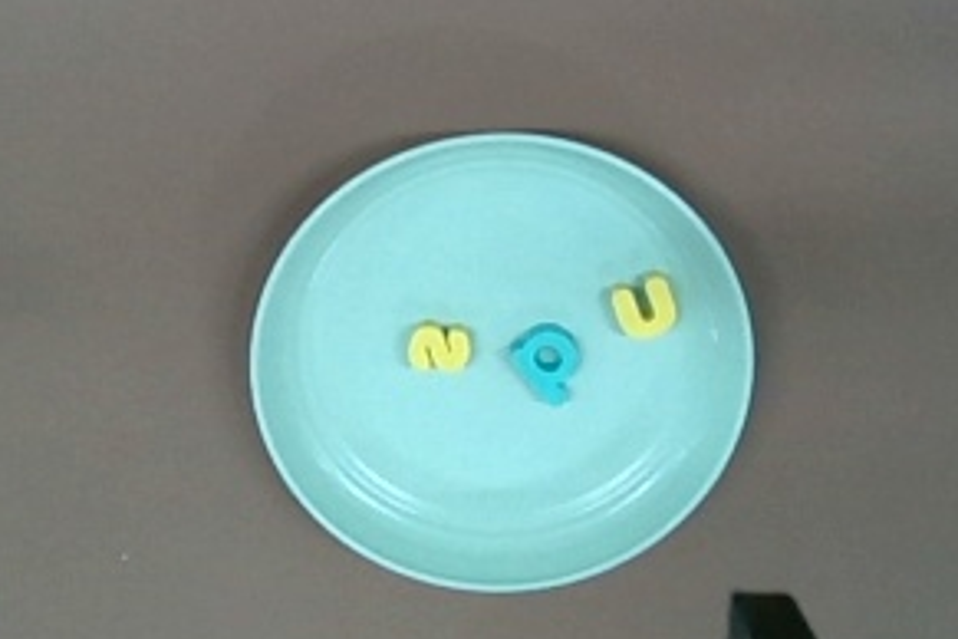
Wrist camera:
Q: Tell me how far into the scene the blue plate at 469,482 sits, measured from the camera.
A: 54.0 cm
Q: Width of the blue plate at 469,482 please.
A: 19.9 cm
